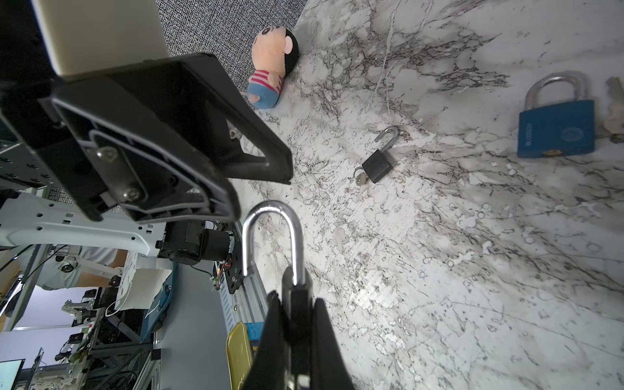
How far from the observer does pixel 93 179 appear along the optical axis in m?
0.108

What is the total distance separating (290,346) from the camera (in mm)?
78

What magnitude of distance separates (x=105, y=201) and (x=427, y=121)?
289 millimetres

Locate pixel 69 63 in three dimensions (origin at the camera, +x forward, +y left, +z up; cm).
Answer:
(9.6, 10.3, 5.1)

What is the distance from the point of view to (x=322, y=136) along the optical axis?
0.376m

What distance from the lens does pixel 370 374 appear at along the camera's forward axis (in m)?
0.217

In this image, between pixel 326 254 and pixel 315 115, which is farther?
pixel 315 115

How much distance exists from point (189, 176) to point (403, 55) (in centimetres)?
32.2

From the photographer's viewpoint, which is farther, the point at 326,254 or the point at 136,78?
the point at 326,254

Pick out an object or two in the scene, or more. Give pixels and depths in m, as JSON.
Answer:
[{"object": "held padlock", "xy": [296, 293], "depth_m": 0.081}, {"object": "open black padlock", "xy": [377, 166], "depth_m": 0.265}]

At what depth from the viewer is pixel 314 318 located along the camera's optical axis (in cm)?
7.8

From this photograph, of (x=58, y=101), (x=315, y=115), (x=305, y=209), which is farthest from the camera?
(x=315, y=115)

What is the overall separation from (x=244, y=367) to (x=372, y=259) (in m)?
0.216

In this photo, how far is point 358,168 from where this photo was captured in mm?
288

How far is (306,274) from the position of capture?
0.084 meters

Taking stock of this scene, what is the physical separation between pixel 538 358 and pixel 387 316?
10.5 centimetres

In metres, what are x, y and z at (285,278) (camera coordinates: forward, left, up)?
(0.086, 0.007, -0.034)

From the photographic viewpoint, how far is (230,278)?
0.453 meters
